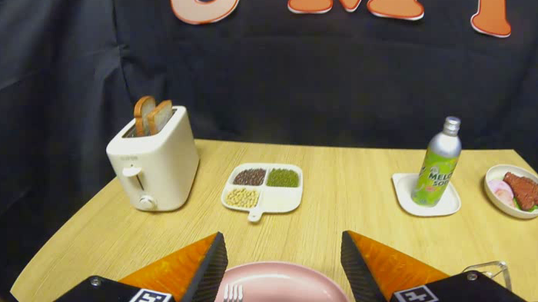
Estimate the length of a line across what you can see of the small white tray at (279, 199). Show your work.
True size ≈ 16.1 cm
Opposite edges: (221, 192), (302, 192)
Size in the image = 302 - 221 = 81 px
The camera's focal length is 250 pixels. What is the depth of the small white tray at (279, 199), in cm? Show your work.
Depth = focal length * true size / size in the image = 250 * 16.1 / 81 = 49.7 cm
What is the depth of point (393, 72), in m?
0.589
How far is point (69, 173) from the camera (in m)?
0.667
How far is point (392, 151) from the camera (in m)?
0.624
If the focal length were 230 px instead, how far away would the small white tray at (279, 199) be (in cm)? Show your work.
Depth = focal length * true size / size in the image = 230 * 16.1 / 81 = 45.7 cm
